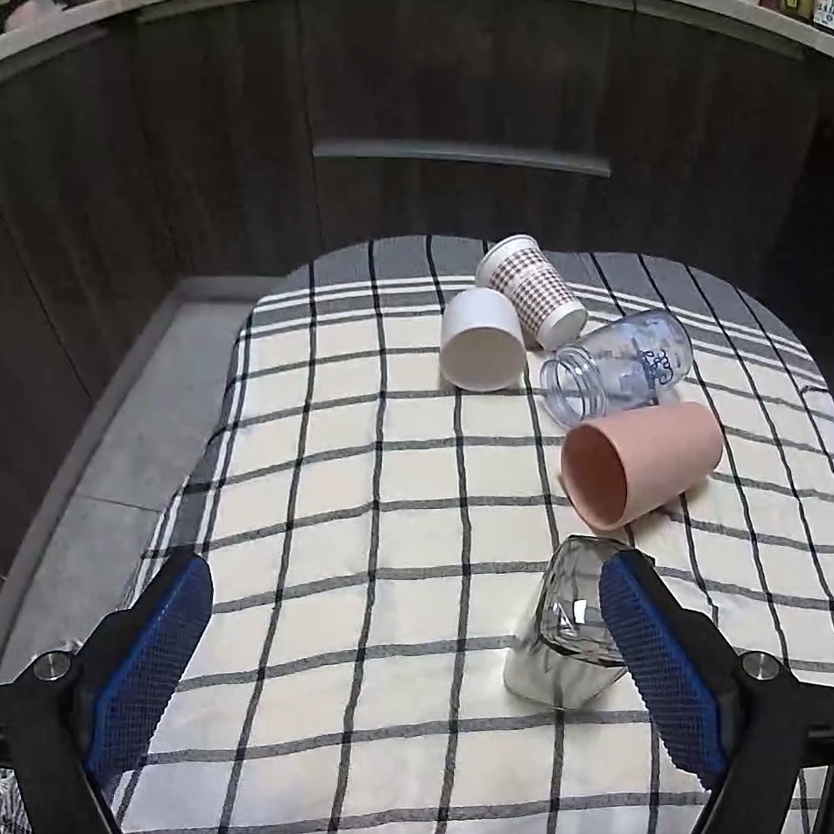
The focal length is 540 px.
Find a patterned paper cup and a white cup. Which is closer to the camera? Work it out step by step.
Patterned paper cup: pixel (516, 268), depth ~ 46.1 cm
White cup: pixel (482, 340), depth ~ 40.5 cm
Comparison: 40.5 < 46.1
Closer to the camera: white cup
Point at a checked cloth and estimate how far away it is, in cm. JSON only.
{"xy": [346, 782], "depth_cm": 24.1}
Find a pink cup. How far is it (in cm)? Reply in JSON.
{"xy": [628, 462], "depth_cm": 30.7}
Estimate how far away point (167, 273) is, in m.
1.20
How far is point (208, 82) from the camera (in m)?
0.89
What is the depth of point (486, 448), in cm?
40.4
